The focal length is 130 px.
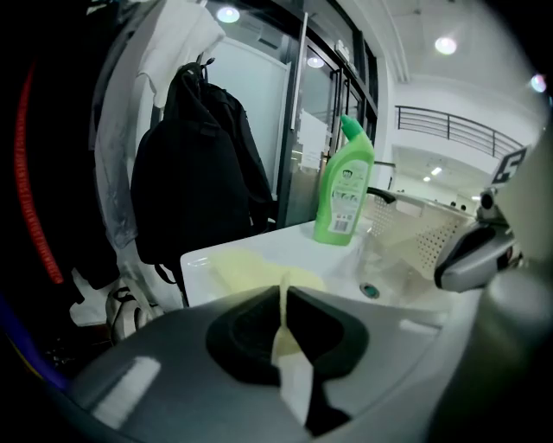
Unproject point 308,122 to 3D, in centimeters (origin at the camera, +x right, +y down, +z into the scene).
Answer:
(28.0, -99.3, 111.7)

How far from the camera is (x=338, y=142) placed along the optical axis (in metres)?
1.496

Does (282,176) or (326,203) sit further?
(282,176)

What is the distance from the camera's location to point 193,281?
123 millimetres

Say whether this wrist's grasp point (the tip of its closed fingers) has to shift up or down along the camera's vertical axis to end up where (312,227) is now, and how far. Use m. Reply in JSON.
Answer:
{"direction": "up", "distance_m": 0.039}

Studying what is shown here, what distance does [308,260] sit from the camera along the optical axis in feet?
0.658

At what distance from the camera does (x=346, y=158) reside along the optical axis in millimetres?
191

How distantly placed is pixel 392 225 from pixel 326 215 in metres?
0.201

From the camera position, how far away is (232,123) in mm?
303

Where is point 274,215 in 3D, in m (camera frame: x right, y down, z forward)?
(-0.063, -0.048, 1.239)

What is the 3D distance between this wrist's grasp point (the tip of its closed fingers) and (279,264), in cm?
7.0

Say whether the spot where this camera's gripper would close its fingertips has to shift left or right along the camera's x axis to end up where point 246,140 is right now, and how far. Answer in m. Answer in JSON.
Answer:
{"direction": "left", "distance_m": 0.102}

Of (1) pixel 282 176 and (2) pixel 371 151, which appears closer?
(2) pixel 371 151

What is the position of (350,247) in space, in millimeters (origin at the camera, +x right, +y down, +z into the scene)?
(149, 58, 259)

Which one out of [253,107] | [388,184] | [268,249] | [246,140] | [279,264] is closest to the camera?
[279,264]

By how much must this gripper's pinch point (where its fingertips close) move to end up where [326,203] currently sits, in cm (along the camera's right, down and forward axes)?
(7.3, -8.4, 11.5)

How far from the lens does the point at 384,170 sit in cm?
261.6

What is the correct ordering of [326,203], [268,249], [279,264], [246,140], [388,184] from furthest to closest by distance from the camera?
[388,184]
[246,140]
[326,203]
[268,249]
[279,264]

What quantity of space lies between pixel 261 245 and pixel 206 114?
252mm

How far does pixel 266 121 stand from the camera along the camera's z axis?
2.956 feet

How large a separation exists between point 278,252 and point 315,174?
1.469 m

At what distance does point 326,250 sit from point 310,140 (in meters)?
1.354

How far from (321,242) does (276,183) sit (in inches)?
38.37

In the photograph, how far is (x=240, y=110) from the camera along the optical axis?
33.0cm

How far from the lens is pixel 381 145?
89.81 inches

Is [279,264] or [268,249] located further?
[268,249]

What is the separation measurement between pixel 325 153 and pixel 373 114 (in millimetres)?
2190
